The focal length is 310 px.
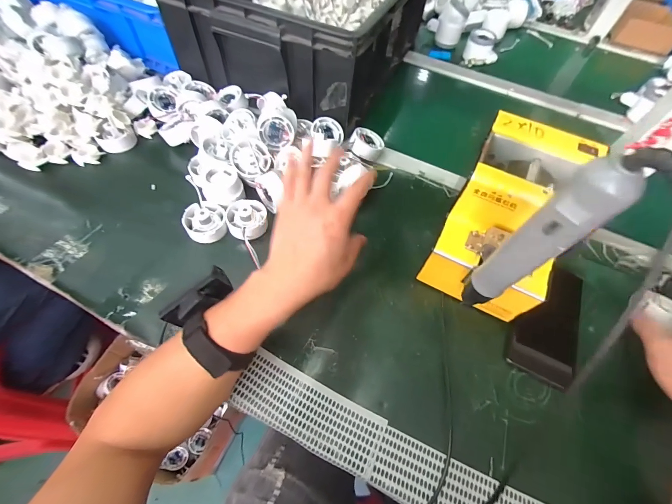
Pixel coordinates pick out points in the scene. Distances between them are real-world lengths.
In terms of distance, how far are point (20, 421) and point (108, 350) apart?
0.687 ft

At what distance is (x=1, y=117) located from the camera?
483 mm

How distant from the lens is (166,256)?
1.705 ft

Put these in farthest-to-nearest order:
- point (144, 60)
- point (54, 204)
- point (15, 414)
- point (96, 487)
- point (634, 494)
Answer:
point (15, 414) → point (144, 60) → point (54, 204) → point (634, 494) → point (96, 487)

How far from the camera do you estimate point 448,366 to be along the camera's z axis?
0.35 meters

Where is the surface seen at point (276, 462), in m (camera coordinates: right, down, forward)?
(-0.087, 0.310, 0.453)

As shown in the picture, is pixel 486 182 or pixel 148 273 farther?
pixel 148 273

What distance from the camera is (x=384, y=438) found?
312mm

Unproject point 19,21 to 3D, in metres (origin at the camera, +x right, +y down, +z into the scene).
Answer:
(-0.534, -0.389, 0.519)

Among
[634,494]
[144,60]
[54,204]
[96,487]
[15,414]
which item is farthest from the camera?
[15,414]

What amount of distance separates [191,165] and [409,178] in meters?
0.34

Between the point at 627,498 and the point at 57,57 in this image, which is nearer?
the point at 627,498

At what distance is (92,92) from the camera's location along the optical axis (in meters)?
0.50

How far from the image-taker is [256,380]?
320mm

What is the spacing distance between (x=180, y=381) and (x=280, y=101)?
0.44m

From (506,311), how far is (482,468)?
0.17m

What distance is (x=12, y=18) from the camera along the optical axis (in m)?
0.52

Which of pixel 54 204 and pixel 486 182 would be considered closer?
pixel 486 182

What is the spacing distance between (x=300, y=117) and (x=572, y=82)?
840mm

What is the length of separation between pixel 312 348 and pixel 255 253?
0.493ft

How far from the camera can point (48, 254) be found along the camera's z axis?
0.41 meters

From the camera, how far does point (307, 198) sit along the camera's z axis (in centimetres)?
31.1

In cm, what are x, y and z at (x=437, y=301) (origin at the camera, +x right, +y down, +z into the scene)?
(13.0, 6.4, 39.4)
